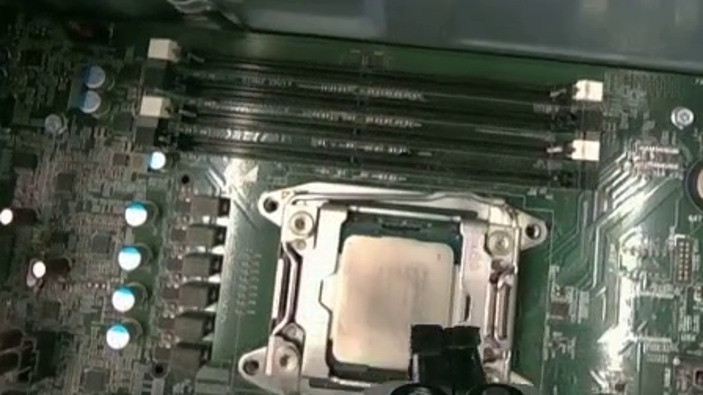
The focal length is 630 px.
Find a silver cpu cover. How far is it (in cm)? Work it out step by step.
Location: (353, 292)
Opposite edges: (276, 282), (514, 312)
Size in the image = sqrt((514 - 276)^2 + (312 - 282)^2) = 240 px
Real size ≈ 8.3 cm
Distance from the camera = focal length * real size / size in the image = 630 * 8.3 / 240 = 21.8 cm
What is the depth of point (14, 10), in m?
0.230
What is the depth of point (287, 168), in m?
0.224
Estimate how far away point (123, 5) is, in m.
0.216
